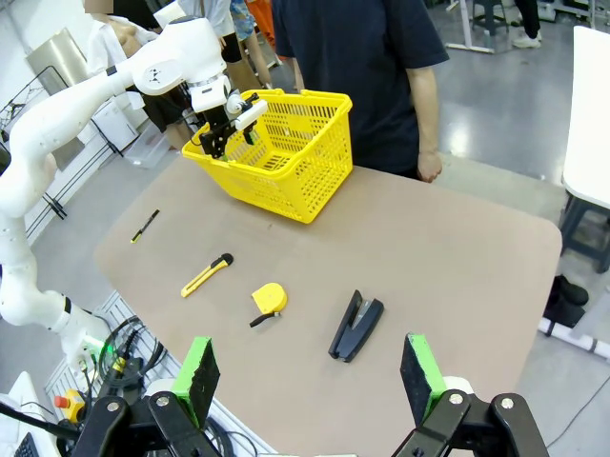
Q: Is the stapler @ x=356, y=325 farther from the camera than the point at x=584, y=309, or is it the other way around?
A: The point at x=584, y=309.
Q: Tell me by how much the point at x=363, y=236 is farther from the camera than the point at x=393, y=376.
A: 184 millimetres.
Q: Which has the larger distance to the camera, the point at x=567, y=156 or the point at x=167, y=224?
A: The point at x=167, y=224.
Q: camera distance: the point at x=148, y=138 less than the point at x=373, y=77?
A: No.
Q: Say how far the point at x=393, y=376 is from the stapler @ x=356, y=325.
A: 102 millimetres.
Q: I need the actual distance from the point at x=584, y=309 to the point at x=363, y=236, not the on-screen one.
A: 1277 millimetres.
